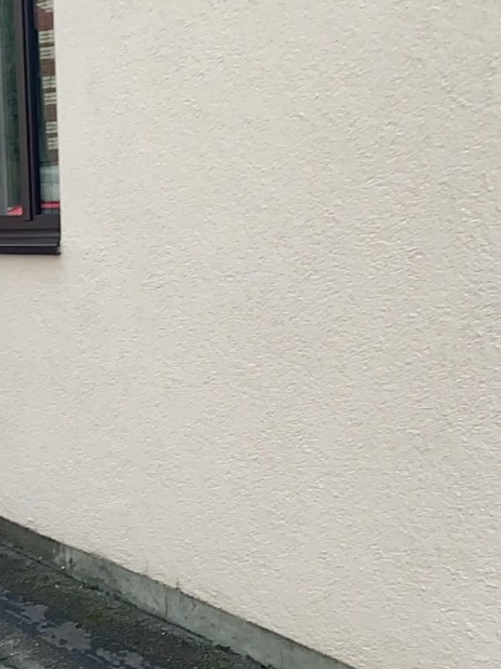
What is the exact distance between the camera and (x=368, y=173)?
11.6 ft

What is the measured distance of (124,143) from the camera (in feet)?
14.6

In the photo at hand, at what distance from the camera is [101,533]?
4.71 metres

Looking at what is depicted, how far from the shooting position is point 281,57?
376cm

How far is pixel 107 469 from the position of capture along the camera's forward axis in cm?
465

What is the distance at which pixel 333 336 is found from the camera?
145 inches

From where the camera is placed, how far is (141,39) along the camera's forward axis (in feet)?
14.2

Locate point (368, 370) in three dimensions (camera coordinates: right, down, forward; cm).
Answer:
(34, 11, 358)

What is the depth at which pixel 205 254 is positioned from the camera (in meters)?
4.11

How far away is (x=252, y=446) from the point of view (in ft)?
13.1

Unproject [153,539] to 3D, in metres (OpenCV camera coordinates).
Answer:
(-0.35, 0.75, 4.45)

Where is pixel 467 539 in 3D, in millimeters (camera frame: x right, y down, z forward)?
(582, 553, 3361)
